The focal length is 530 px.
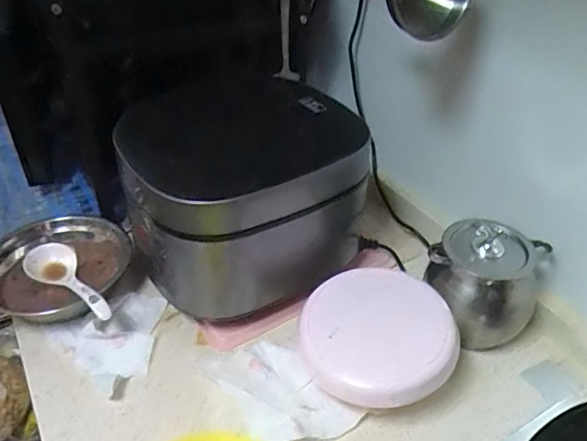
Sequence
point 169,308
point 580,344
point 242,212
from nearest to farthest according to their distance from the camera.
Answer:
point 242,212
point 580,344
point 169,308

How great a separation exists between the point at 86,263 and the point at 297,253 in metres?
0.295

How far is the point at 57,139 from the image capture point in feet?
3.538

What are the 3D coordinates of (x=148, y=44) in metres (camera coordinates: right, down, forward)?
(-0.170, -0.207, 0.619)

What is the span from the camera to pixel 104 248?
0.762m

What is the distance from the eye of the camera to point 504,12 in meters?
0.609

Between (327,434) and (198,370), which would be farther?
(198,370)

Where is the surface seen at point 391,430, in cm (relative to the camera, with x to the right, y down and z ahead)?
(10.7, 22.9, 57.5)

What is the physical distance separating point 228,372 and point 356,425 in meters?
0.161

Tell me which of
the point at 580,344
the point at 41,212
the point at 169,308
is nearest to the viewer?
the point at 580,344

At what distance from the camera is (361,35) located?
2.813 feet

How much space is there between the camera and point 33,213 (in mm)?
851

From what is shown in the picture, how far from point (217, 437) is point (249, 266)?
0.613 ft

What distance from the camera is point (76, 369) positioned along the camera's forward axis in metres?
0.623

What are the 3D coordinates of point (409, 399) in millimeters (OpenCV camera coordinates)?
(117, 182, 533)

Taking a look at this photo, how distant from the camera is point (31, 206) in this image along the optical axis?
0.847 metres

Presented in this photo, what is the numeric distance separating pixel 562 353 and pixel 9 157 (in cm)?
94.4

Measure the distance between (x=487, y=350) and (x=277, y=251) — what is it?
0.947ft

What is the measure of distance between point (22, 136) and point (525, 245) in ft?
3.233

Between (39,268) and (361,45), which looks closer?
(39,268)

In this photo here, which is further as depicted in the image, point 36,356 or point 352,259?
point 352,259

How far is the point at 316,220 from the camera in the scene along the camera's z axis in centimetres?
62.2

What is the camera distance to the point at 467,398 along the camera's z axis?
1.998 ft
